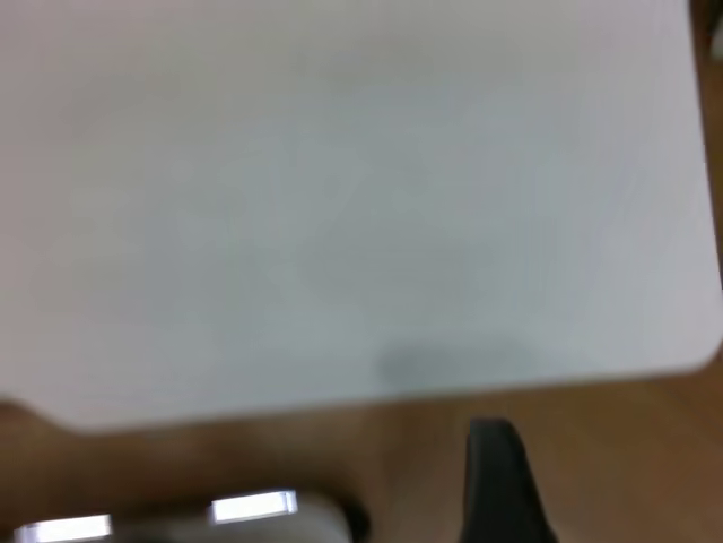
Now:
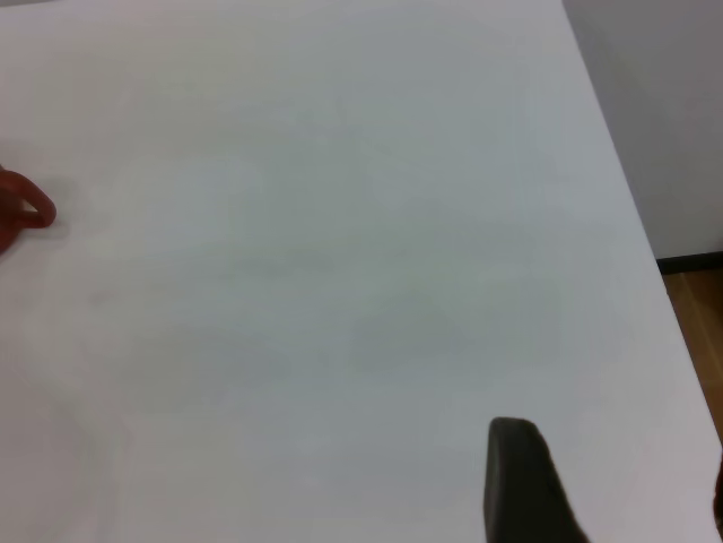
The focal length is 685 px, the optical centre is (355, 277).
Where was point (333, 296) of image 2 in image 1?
[317, 59]
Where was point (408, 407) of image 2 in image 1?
[399, 199]
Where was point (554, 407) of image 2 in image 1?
[559, 203]
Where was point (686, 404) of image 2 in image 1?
[702, 203]
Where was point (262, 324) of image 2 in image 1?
[231, 91]
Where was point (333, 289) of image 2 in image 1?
[317, 49]
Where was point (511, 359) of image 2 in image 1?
[519, 146]
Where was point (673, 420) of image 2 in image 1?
[685, 220]
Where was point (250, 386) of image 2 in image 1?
[220, 168]
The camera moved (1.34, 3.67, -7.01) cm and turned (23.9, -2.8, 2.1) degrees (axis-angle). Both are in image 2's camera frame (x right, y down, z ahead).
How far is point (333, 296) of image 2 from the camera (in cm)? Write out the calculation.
In image 1: (317, 59)
Lens distortion: small
With the camera's turn undone = (317, 59) rotated by (-23.9, 2.8, -2.1) degrees = (349, 353)
Shift in y = 353 − 296 = 57 px
Pixels from centre = 353 − 277 = 76 px
Depth = (focal length × move down − pixels from centre × move ahead) / shift = (685 × 3.67 − 76 × (-7.01)) / 57 = (2513.95 − (-532.76)) / 57 = 3046.71 / 57 = 53.5 cm
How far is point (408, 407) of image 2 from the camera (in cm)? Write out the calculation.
In image 1: (399, 199)
Lens distortion: small
With the camera's turn undone = (399, 199) rotated by (-23.9, 2.8, -2.1) degrees = (438, 490)
Shift in y = 490 − 407 = 83 px
Pixels from centre = 490 − 277 = 213 px
Depth = (focal length × move down − pixels from centre × move ahead) / shift = (685 × 3.67 − 213 × (-7.01)) / 83 = (2513.95 − (-1493.13)) / 83 = 4007.08 / 83 = 48.3 cm
